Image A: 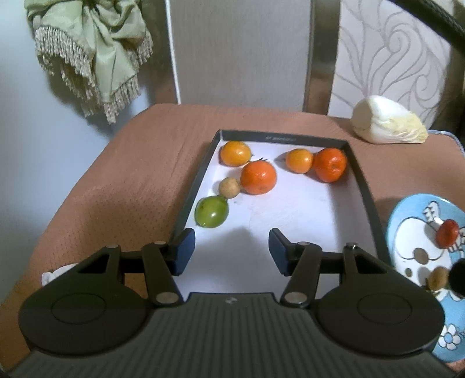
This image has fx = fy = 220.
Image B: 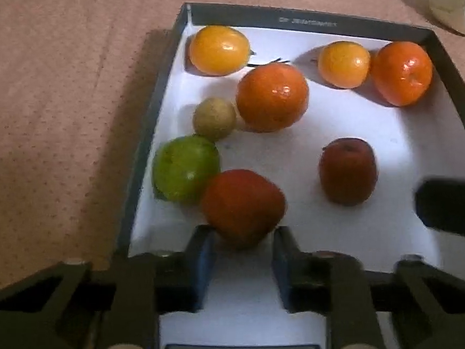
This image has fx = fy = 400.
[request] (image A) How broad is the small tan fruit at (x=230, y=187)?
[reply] 24mm
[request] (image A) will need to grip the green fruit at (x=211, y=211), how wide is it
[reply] 32mm
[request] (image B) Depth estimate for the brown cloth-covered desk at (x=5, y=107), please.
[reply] Somewhere near 225mm.
